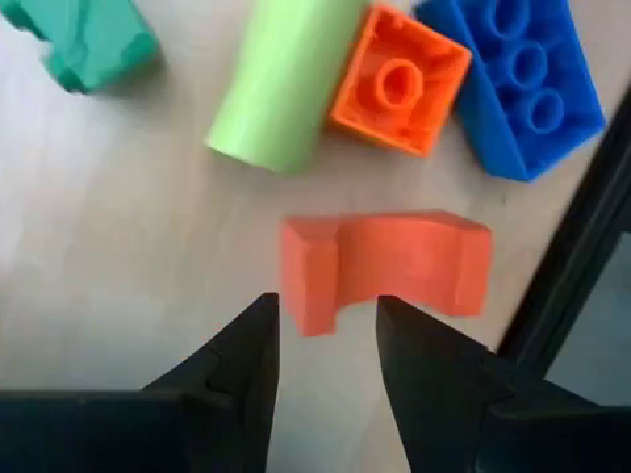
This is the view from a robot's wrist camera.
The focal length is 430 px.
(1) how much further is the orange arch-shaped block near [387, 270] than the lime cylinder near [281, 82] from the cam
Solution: 3.2 centimeters.
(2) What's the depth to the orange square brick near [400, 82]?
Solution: 12.2 centimeters.
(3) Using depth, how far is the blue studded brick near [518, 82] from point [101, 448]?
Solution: 13.8 centimeters.
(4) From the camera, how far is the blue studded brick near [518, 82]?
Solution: 13.0 centimeters.
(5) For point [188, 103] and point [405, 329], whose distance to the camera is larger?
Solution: Point [188, 103].
